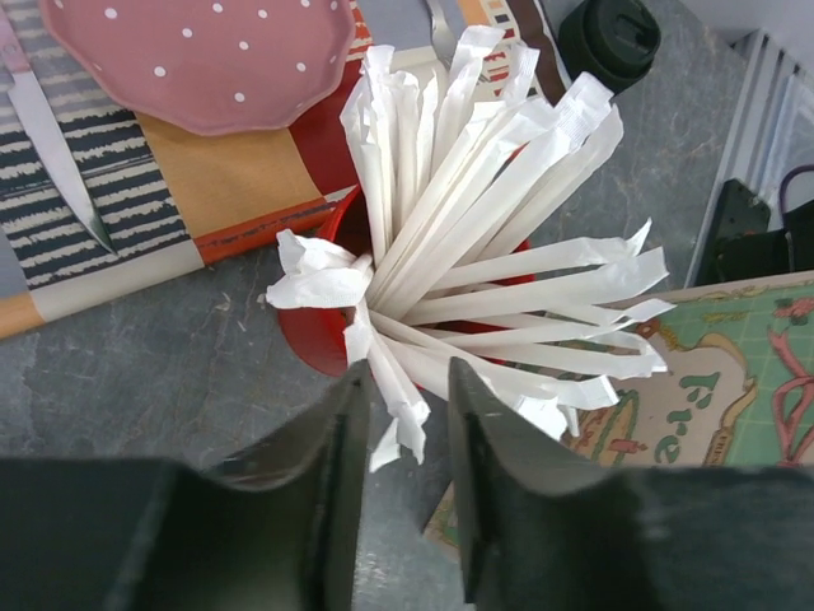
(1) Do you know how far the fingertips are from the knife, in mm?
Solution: 290
